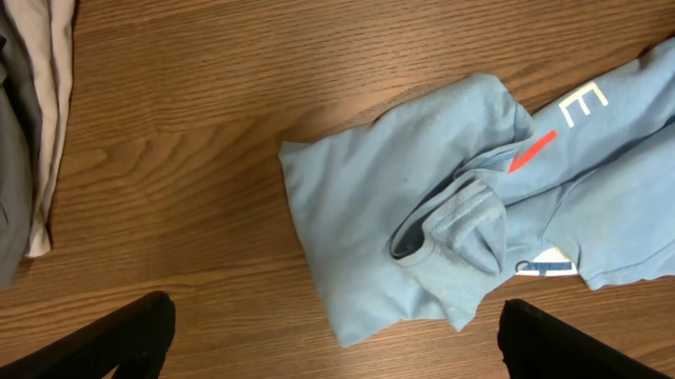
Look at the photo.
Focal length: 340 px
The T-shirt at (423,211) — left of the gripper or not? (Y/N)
N.
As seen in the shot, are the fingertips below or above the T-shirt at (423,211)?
Below.
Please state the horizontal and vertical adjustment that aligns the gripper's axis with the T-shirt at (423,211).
Right by 6.9 cm and down by 6.6 cm.
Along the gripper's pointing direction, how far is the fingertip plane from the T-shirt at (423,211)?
17.3 cm.
